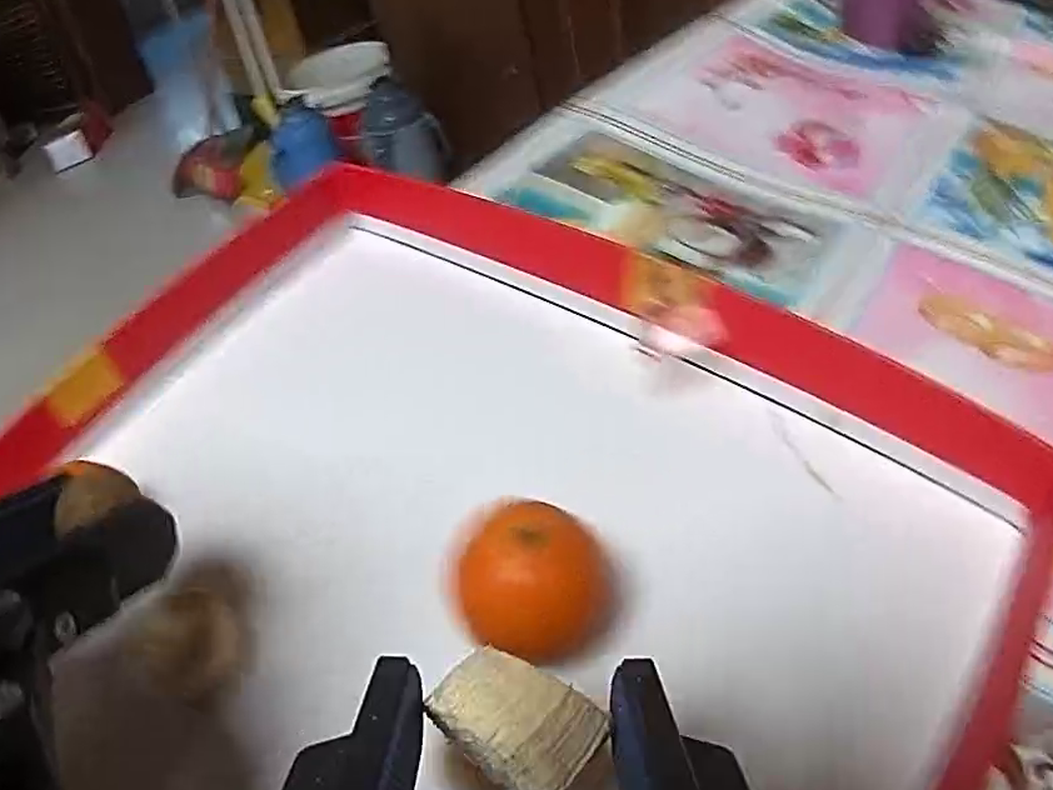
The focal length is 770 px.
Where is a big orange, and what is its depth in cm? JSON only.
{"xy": [527, 569], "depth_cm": 14.6}
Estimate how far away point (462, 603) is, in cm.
15.0
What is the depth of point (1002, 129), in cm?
28.9
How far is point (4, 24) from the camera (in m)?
2.665
